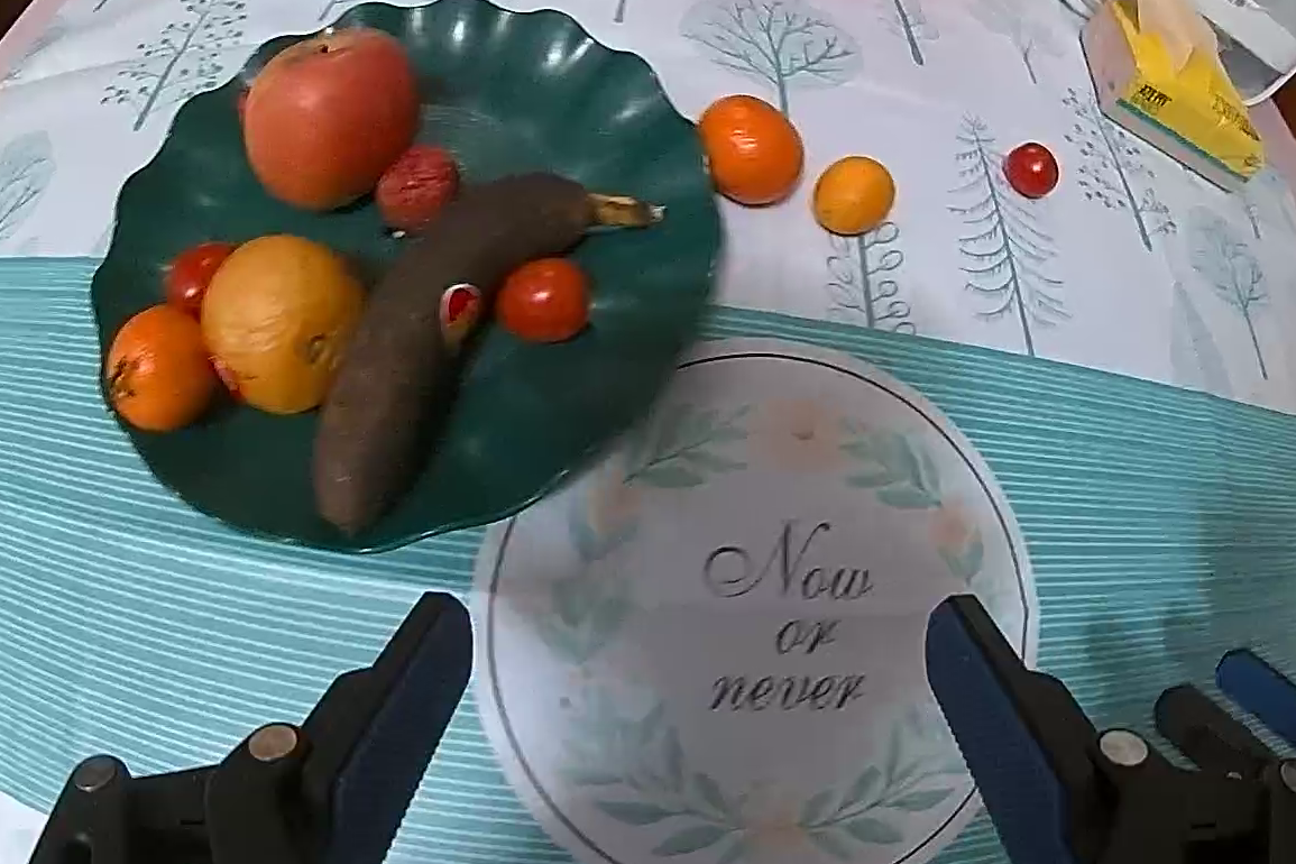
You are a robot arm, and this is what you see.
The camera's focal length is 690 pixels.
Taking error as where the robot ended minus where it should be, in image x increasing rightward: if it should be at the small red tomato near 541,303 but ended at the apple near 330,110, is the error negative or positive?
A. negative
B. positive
A
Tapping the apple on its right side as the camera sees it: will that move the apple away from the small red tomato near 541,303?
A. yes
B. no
A
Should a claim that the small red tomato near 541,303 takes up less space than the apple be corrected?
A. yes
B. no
B
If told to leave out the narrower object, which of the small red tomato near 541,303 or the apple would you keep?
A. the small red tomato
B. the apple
B
